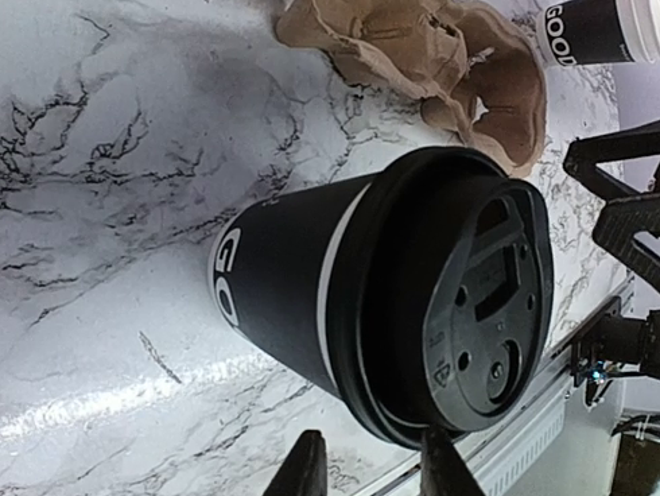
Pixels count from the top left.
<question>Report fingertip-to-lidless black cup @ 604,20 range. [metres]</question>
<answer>0.412</answer>
